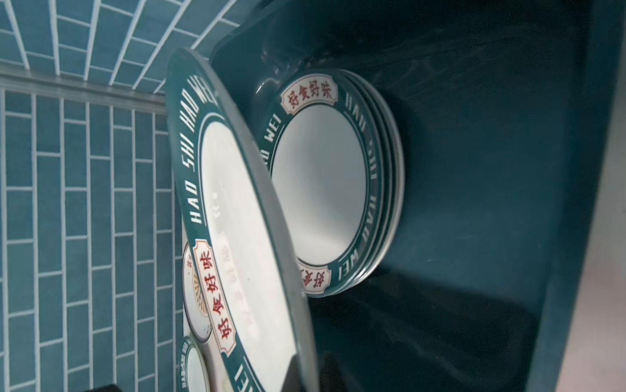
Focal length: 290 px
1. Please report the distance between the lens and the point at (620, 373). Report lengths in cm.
~13.9 centimetres.
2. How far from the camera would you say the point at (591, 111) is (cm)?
~9.5 centimetres.
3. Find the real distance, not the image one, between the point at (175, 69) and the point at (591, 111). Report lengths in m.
~0.168 metres.
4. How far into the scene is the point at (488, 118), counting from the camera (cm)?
~17.9 centimetres.
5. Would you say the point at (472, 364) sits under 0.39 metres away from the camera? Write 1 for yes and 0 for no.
1
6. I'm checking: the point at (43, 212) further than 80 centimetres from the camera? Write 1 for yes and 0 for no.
0
